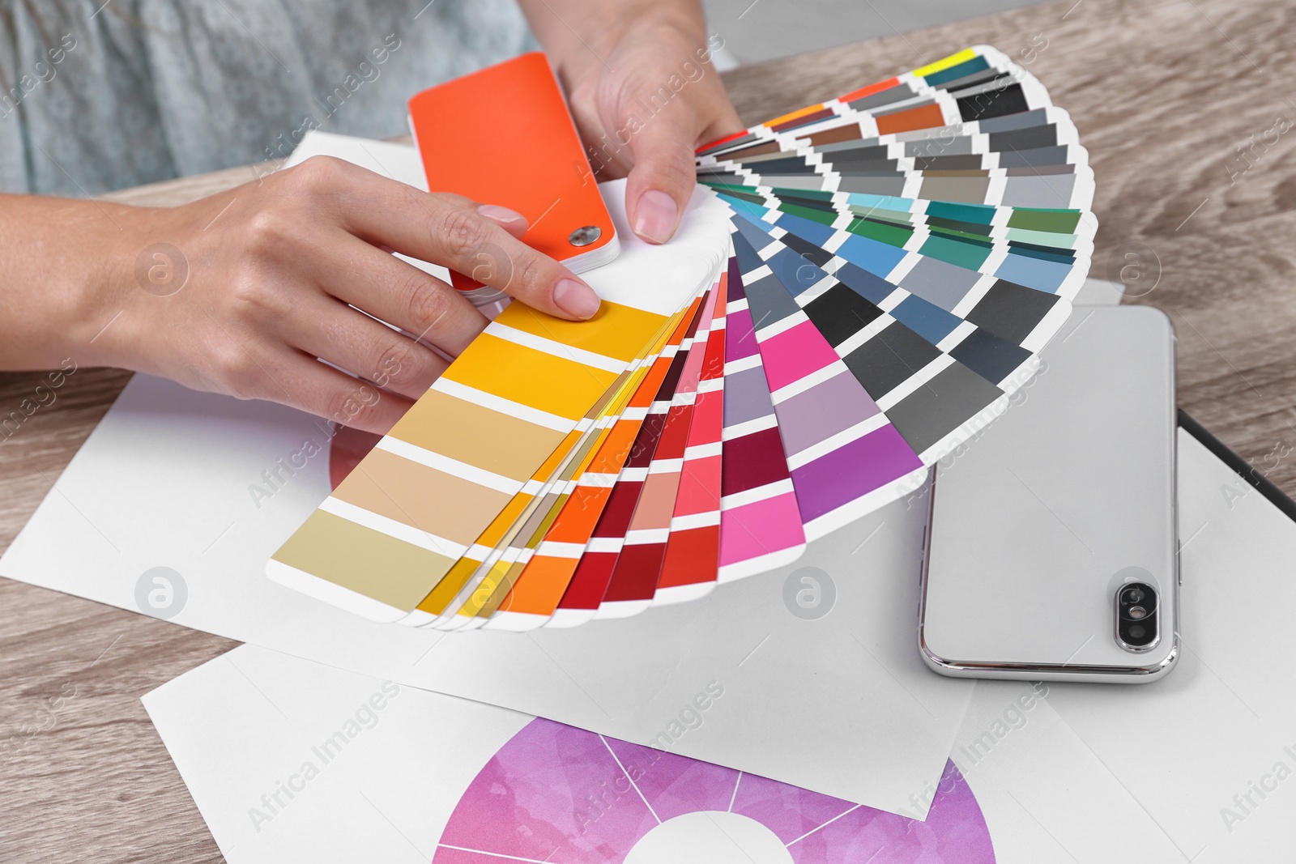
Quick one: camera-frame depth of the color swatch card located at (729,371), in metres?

0.370 m.

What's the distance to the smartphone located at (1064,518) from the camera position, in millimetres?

385 mm.

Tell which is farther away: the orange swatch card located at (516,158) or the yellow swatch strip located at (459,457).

The orange swatch card.

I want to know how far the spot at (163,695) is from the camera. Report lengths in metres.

0.392 m.

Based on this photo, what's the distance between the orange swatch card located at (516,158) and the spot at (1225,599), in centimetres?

26.5 cm.

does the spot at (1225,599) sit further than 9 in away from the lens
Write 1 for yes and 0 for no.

1

